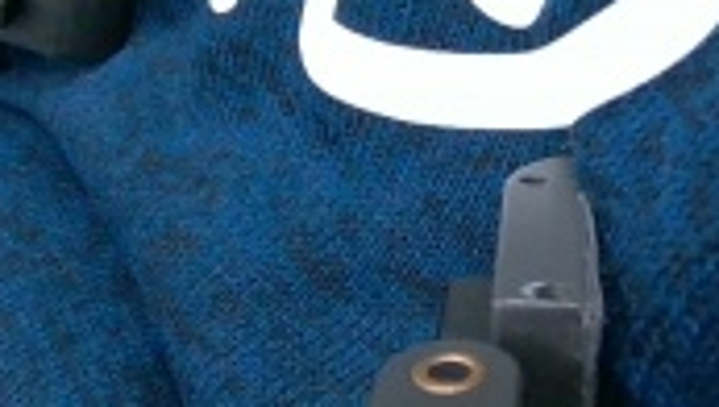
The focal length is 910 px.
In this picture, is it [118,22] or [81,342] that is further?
[118,22]

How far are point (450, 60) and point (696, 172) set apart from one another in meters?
0.04

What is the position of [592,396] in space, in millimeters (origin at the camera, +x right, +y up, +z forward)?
(20, -16, 75)

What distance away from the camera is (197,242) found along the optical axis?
0.14 meters

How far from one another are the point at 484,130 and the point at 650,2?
0.03 metres

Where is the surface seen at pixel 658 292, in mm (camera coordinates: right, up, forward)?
(26, -8, 76)

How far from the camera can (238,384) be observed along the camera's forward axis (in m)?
0.12

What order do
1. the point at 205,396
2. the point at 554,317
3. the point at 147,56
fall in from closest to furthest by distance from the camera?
the point at 554,317
the point at 205,396
the point at 147,56

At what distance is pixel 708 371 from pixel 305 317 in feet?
0.18

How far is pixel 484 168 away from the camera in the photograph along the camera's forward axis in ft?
0.33

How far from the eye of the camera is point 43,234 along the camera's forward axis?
6.65 inches

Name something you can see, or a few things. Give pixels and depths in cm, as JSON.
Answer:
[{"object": "garment", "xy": [355, 180], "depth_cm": 12.0}]

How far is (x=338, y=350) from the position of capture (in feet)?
0.36

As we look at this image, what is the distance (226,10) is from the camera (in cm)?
16.7

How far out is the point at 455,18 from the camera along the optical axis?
4.36 inches

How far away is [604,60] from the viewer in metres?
0.09

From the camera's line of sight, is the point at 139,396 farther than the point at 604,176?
Yes

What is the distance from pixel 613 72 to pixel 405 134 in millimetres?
33
